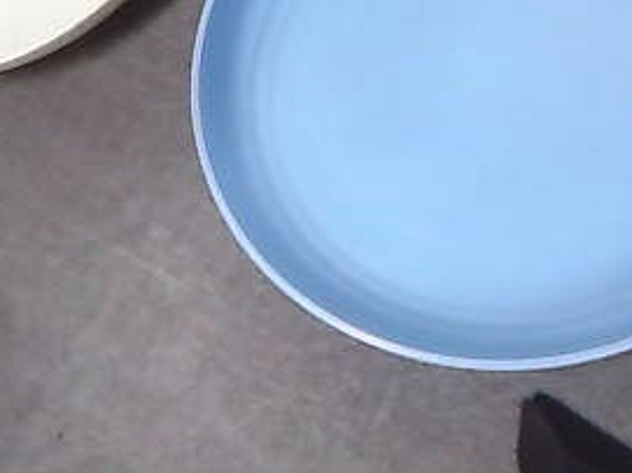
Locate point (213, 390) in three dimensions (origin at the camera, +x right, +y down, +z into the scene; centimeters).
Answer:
(-3.4, 5.1, 34.9)

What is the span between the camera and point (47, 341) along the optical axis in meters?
0.37

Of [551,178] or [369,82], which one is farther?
[369,82]

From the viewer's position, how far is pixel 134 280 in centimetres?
36.7

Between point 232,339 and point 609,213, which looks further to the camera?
point 232,339

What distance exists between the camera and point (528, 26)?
0.35 m

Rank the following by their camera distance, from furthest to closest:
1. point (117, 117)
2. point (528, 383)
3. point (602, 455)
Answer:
point (117, 117)
point (528, 383)
point (602, 455)

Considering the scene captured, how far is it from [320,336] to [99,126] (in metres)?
0.12

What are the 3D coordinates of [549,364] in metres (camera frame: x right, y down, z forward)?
(0.066, 0.036, 0.308)

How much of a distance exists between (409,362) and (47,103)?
17.0 centimetres

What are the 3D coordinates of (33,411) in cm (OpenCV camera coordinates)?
(-9.8, 6.1, 36.2)

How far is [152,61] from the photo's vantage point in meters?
0.39

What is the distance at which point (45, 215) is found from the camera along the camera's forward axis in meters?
0.38

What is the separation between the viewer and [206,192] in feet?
1.21

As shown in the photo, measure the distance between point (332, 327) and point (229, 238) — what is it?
0.05 meters

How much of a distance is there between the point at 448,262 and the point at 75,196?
0.457ft

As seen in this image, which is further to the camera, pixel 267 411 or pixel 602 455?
pixel 267 411

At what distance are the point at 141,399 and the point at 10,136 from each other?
0.386ft

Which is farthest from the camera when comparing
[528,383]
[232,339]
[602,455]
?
[232,339]

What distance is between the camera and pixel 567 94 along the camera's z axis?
34.3 centimetres

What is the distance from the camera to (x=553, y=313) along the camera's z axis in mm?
321

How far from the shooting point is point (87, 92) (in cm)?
39.2

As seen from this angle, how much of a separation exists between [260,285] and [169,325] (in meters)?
0.03
